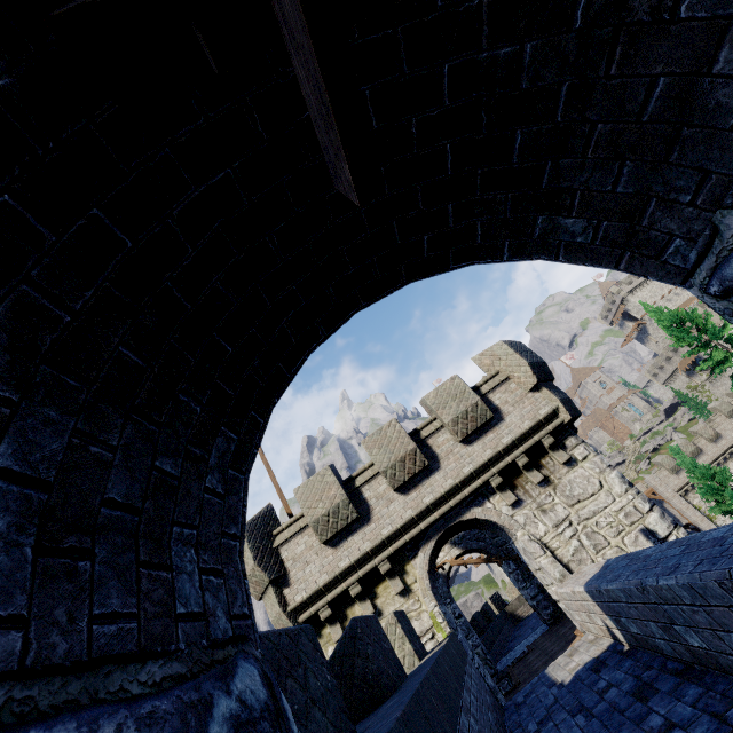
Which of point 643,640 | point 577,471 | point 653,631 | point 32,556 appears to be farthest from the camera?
point 577,471

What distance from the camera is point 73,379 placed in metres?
1.18

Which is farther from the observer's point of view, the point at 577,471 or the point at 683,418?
the point at 683,418

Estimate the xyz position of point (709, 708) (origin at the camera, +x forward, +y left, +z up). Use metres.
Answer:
(3.71, -3.48, -3.47)

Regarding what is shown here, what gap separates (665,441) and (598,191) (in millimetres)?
92569

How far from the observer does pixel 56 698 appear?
2.68 ft

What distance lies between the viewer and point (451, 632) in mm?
8906

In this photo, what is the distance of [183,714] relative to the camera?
1071 mm

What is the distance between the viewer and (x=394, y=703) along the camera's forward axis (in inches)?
137

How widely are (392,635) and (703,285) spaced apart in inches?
322

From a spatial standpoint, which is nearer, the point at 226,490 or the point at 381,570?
the point at 226,490

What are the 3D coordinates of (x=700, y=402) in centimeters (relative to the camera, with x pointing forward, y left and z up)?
(6494, -5915, -639)

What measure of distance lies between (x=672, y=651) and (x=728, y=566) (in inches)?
116

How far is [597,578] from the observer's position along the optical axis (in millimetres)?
6430

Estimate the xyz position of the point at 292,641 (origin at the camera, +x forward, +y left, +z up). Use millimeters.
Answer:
(3275, 660, -2462)

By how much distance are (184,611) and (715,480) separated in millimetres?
33357

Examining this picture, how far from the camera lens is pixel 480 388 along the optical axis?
40.0 feet

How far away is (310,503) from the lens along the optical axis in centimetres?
1098

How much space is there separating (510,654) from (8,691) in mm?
20663

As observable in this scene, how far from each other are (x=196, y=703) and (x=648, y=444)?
9185cm

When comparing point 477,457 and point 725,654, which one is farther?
point 477,457

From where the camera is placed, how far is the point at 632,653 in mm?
6086

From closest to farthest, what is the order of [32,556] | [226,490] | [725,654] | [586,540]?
[32,556]
[226,490]
[725,654]
[586,540]
